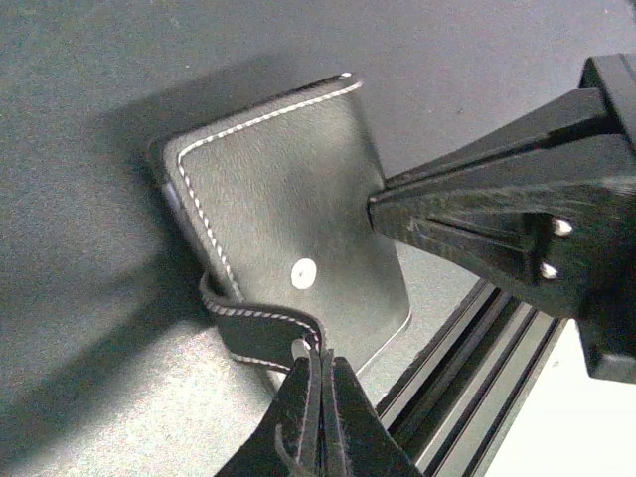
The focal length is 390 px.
From the lens, the spot at <556, 421> is about 0.29 meters away.
When the spot at <147, 368> and the spot at <185, 144> are compared by camera distance, the farther is the spot at <147, 368>.
Of the spot at <559, 203> and the spot at <265, 401>, the more distant from the viewpoint is the spot at <265, 401>.
The camera is separated from the spot at <37, 179> by 0.10 meters.
